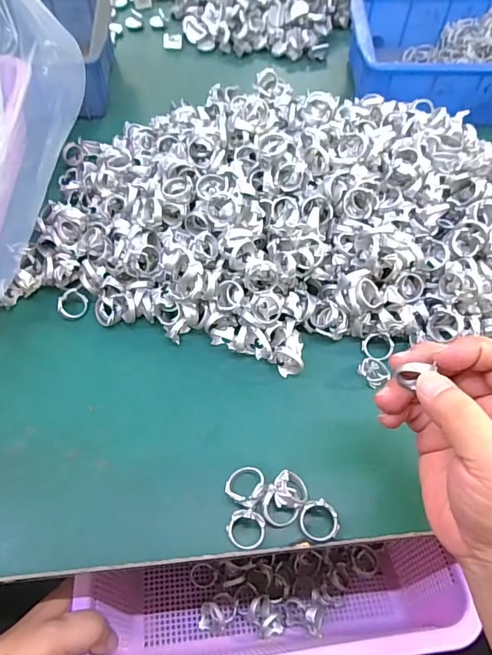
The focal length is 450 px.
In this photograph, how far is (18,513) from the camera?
0.978ft

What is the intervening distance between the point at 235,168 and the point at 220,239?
0.209 ft

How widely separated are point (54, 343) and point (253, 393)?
16.8cm

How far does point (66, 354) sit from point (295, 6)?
0.55 m

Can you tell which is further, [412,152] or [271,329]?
[412,152]

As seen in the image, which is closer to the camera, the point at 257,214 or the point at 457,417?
the point at 457,417

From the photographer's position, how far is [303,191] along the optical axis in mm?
385

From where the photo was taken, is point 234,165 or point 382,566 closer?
point 234,165

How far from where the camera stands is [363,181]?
0.38 m

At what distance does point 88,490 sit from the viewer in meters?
0.31

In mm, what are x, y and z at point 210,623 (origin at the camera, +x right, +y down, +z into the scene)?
(-30, 250, 381)

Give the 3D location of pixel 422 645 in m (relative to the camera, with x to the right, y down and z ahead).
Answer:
(0.125, 0.227, 0.327)

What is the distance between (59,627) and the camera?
0.30 metres

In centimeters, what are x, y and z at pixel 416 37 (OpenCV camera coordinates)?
(21.5, -36.7, 58.5)

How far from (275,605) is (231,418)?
18.5cm

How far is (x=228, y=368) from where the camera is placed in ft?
1.18

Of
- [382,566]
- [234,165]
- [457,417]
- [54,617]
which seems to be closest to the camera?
[457,417]

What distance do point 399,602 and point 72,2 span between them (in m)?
0.76

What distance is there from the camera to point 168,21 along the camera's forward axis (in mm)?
636

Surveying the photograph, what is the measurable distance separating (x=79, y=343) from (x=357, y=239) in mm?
242

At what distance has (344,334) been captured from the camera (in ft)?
1.23

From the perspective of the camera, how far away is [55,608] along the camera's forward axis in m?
0.32

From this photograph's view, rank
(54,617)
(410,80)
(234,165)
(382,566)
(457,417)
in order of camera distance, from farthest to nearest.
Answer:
(410,80), (382,566), (234,165), (54,617), (457,417)
